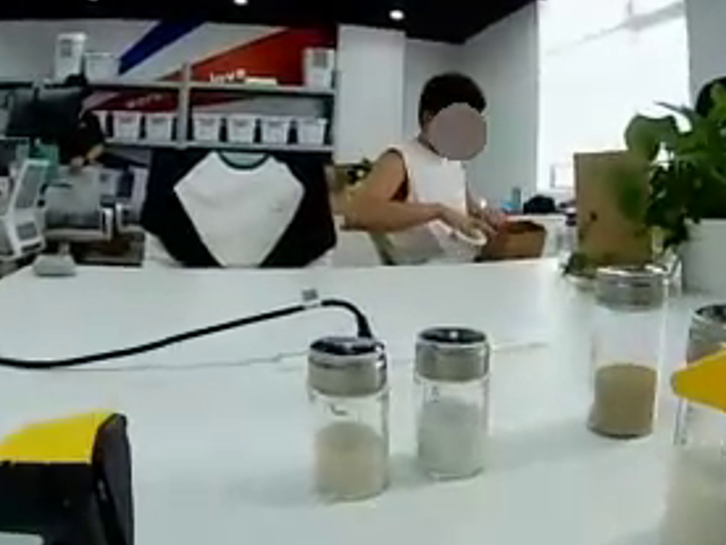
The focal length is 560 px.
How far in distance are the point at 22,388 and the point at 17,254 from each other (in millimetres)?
2798

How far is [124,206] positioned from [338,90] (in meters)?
2.215

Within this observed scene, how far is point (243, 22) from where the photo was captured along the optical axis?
4921mm

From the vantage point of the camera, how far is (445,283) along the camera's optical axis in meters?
1.011

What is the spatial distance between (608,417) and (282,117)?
4.822 metres

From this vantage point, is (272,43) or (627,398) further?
(272,43)

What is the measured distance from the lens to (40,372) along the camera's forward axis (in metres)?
0.451

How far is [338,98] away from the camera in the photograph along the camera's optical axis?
16.264ft

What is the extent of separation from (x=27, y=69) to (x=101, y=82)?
2.866ft

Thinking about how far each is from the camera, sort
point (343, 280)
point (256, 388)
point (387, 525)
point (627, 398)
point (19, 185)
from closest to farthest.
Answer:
1. point (387, 525)
2. point (627, 398)
3. point (256, 388)
4. point (343, 280)
5. point (19, 185)

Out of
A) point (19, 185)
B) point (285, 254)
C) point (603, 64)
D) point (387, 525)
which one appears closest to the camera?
point (387, 525)

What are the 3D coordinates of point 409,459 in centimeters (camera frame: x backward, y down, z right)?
(-35.3, 12.5, 2.7)

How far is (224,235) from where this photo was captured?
126.8cm

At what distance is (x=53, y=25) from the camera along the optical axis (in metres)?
4.430

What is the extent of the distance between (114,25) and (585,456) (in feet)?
18.385

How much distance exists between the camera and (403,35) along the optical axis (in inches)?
201.58

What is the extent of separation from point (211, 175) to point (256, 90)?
382.7 centimetres

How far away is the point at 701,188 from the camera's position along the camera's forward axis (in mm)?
779

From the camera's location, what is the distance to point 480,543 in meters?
0.254

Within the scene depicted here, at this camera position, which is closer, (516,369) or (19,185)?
(516,369)

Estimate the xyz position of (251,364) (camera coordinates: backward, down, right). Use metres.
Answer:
(-0.538, 0.093, -0.111)

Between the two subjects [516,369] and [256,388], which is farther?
[516,369]

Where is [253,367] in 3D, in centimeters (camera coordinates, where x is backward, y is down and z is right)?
(-53.2, 9.4, -10.7)
